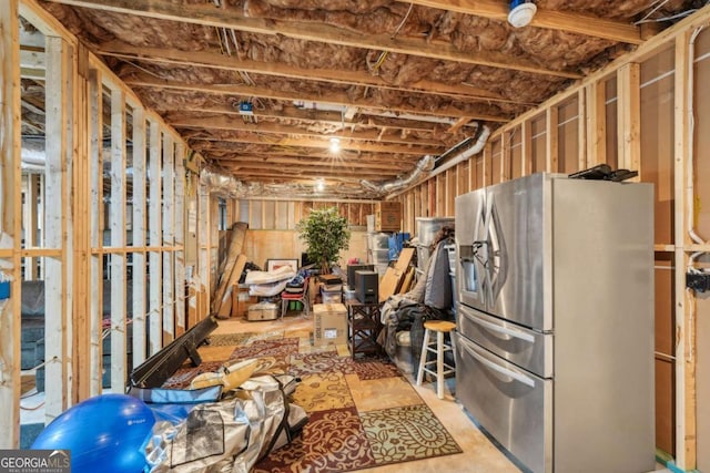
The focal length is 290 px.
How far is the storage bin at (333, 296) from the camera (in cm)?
500.4
